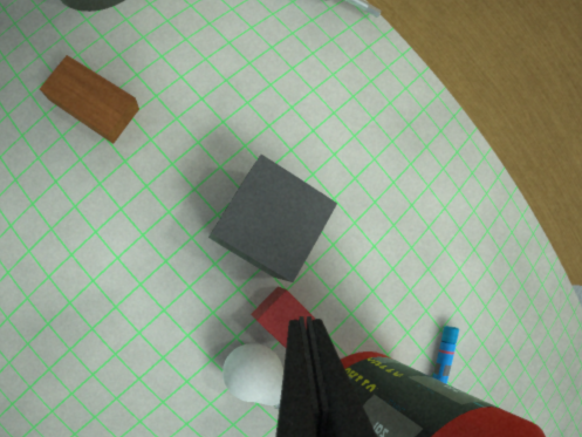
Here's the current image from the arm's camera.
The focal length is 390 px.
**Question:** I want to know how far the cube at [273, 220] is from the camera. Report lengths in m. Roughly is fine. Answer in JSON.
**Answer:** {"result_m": 0.17}

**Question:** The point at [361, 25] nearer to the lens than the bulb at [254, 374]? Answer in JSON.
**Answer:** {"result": false}

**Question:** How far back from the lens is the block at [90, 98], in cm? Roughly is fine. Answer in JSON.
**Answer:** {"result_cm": 18}

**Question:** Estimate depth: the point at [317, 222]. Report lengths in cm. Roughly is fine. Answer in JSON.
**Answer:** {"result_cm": 18}

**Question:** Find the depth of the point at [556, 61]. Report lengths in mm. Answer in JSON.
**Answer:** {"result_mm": 450}

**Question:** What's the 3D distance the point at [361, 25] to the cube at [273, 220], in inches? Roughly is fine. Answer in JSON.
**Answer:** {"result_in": 7}

